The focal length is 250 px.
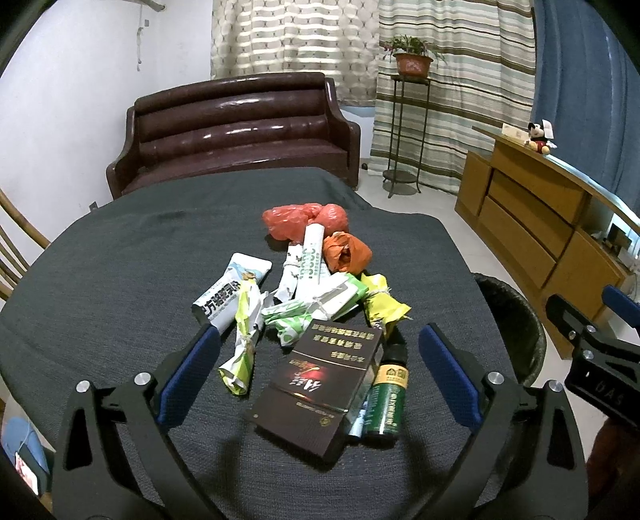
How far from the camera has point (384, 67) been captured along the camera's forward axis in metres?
1.650

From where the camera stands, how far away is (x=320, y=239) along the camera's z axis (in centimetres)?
24.2

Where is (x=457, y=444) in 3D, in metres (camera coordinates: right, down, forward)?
(0.090, 0.123, 0.109)

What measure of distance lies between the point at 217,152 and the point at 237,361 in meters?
1.921

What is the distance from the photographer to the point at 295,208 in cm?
27.3

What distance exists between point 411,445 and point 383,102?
233.8 cm

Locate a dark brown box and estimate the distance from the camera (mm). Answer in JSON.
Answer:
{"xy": [320, 384], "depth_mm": 126}

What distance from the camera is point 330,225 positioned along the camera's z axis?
266 mm

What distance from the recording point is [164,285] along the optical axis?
22.6 cm

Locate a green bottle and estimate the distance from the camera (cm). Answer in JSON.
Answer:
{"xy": [386, 400], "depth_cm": 12.8}

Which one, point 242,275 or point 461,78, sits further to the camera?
point 461,78

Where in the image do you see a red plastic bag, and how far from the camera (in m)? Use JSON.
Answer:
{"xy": [304, 220], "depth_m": 0.267}

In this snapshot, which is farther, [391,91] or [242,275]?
[391,91]

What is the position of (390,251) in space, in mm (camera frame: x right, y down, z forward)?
(80, -8, 277)

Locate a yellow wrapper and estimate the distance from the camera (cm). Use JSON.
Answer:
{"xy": [384, 304], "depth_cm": 18.1}

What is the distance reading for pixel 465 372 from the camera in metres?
0.069

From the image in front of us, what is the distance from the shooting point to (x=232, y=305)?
0.194 m

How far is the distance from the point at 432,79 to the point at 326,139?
106.0 cm

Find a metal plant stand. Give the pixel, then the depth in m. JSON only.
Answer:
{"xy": [408, 132], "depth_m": 1.793}

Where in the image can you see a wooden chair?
[12,256]

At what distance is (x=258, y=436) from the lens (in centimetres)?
12.2

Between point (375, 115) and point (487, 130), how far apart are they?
1.015 m

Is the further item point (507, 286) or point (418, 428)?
point (507, 286)
